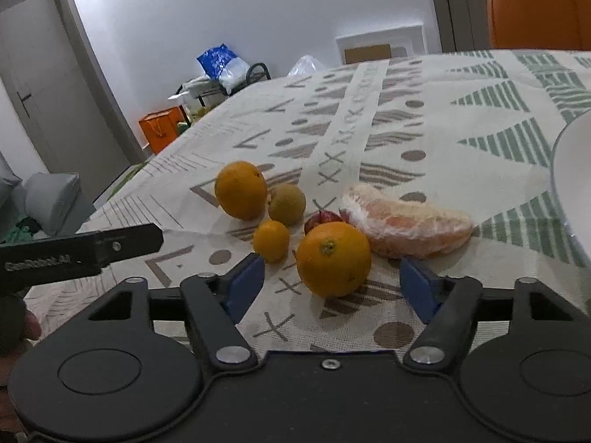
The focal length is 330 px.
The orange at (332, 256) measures 4 cm across.
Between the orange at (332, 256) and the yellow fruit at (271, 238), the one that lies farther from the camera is the yellow fruit.
